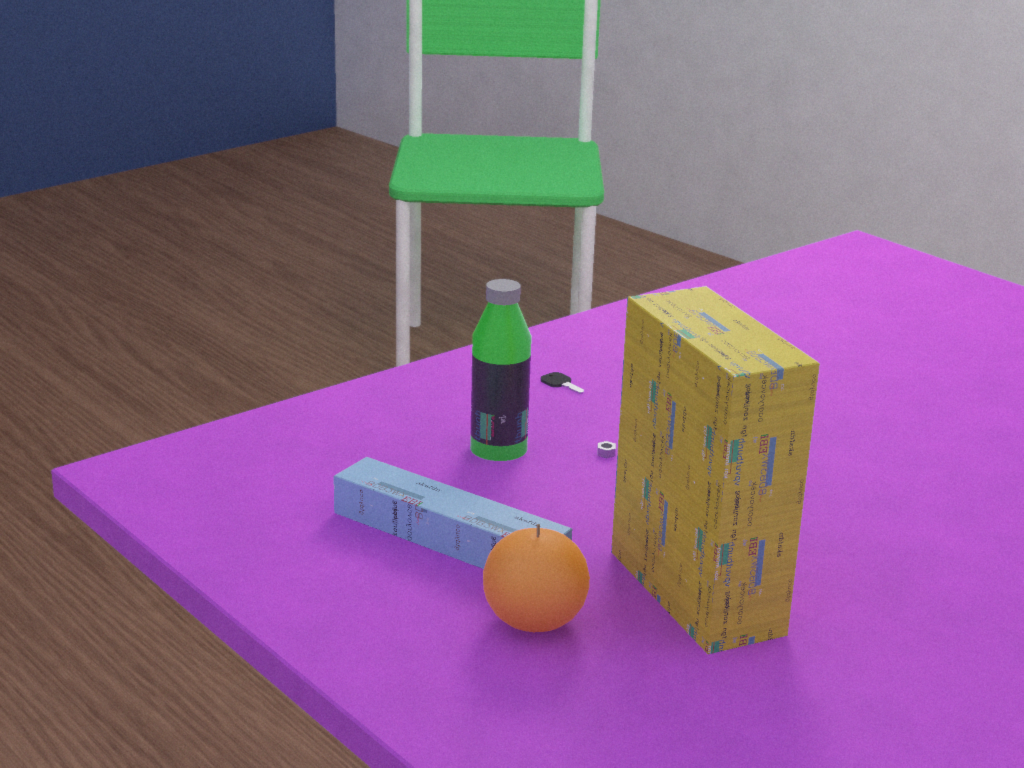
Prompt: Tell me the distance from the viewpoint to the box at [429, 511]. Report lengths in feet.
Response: Approx. 4.2ft

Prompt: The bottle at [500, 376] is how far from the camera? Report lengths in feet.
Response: Approx. 4.6ft

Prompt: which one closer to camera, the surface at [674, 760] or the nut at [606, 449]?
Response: The surface at [674, 760]

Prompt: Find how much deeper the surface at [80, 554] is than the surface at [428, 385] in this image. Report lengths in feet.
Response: Approx. 3.9ft

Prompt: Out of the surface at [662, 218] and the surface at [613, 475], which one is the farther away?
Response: The surface at [662, 218]

